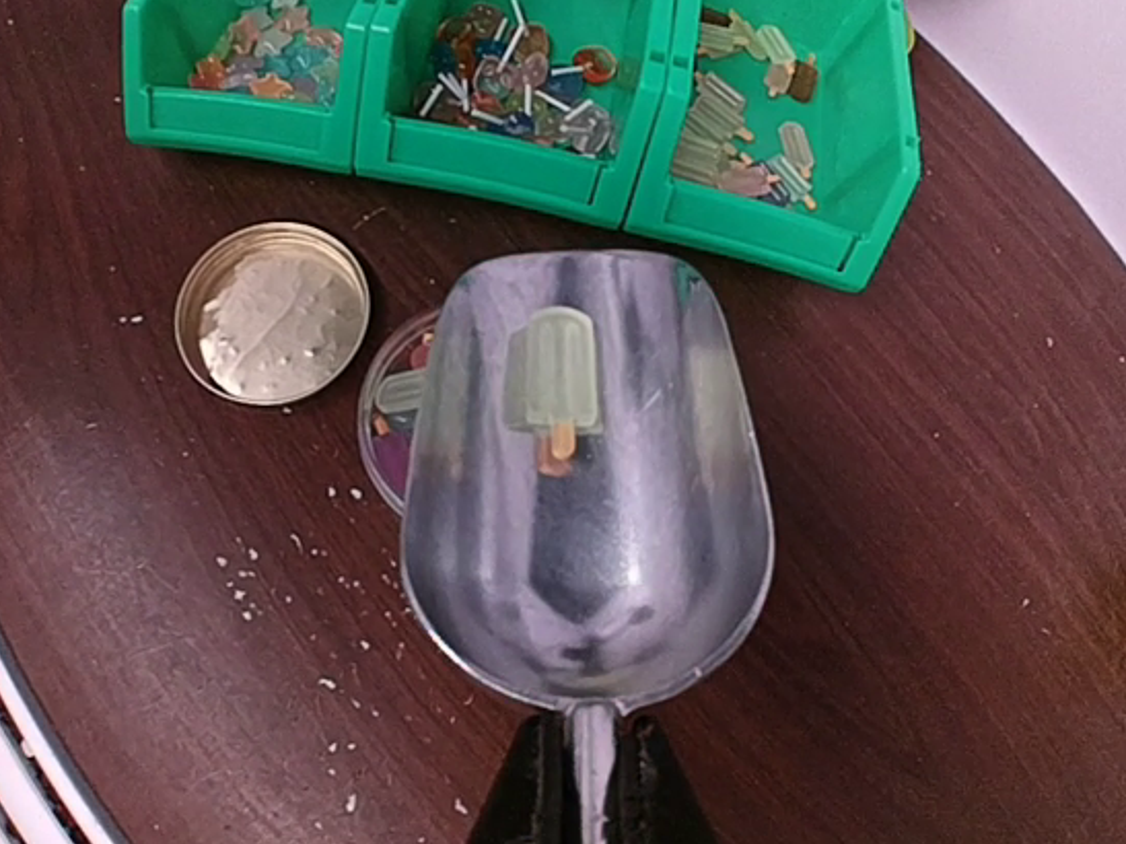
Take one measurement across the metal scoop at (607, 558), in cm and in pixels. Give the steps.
Actual span ≈ 5.6 cm
Endpoints: (402, 558), (770, 558)
Span in the image = 770 - 402 = 368 px
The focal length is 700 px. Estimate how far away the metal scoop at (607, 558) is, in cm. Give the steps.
Depth = focal length * actual span / span in the image = 700 * 5.6 / 368 = 10.7 cm
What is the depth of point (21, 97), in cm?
29.3
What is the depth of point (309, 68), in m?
0.315
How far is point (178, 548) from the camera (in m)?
0.237
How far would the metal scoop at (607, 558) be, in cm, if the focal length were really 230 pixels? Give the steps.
Depth = focal length * actual span / span in the image = 230 * 5.6 / 368 = 3.5 cm
